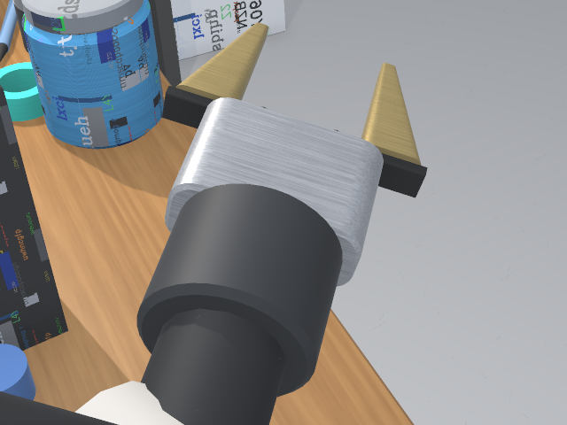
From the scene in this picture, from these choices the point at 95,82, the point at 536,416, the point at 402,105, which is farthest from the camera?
the point at 536,416

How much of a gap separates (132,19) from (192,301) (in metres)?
0.33

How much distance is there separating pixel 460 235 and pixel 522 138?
33.8cm

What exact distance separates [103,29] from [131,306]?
7.15 inches

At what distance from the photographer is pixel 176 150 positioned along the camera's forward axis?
27.14 inches

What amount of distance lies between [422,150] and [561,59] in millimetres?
478

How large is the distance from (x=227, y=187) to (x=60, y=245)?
0.25m

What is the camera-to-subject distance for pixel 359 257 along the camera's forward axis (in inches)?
16.55

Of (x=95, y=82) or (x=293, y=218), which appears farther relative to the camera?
(x=95, y=82)

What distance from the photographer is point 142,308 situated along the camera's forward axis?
0.38 metres

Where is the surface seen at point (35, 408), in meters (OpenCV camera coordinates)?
(-0.076, 0.060, 0.311)

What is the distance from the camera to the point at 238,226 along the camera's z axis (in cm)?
38.2

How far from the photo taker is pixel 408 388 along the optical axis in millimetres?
1594

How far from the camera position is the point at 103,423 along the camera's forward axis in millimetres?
325

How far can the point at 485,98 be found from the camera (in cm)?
220.1

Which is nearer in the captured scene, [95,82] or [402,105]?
[402,105]

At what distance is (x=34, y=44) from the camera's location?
2.130ft

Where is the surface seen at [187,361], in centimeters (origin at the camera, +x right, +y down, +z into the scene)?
(-3.4, 5.2, 35.4)

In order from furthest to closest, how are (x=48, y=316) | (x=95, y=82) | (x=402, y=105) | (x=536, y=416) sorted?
1. (x=536, y=416)
2. (x=95, y=82)
3. (x=48, y=316)
4. (x=402, y=105)

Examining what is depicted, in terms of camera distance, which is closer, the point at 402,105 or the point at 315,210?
the point at 315,210

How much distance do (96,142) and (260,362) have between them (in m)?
0.36

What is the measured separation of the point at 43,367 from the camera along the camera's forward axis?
0.54 m

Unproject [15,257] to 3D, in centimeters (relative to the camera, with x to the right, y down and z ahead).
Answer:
(-13.6, 2.3, 51.4)
